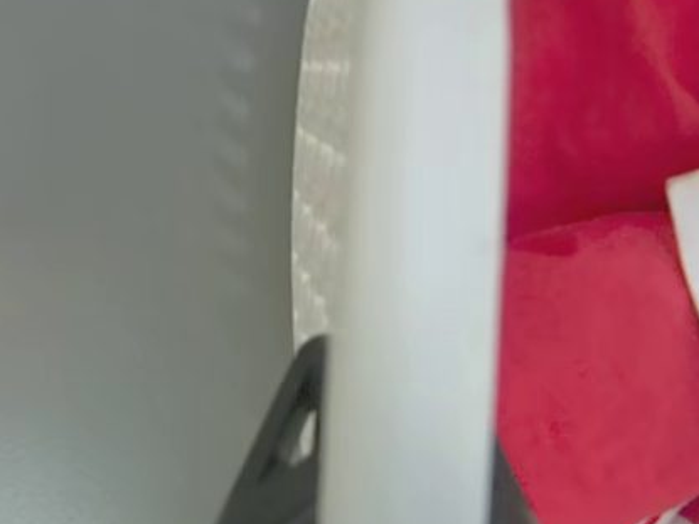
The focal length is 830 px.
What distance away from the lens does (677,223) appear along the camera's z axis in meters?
0.15

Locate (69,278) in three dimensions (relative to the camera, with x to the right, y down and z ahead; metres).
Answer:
(-0.067, 0.004, 0.196)

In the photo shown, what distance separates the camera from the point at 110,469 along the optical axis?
0.21 m

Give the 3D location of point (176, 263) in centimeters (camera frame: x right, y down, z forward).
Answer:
(-4.3, 0.1, 20.2)

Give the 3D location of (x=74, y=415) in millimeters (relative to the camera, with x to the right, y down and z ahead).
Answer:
(-69, 38, 203)

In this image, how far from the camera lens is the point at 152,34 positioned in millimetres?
189

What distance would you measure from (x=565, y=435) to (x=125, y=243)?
0.11m

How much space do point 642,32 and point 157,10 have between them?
105 millimetres

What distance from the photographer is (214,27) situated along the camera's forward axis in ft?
0.63

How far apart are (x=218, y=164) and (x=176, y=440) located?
7.3 cm

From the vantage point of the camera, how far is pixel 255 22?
196mm

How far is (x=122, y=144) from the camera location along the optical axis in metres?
0.19

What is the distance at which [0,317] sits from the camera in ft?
0.63

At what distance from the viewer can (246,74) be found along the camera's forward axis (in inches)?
7.77

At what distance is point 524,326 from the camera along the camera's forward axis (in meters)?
0.14
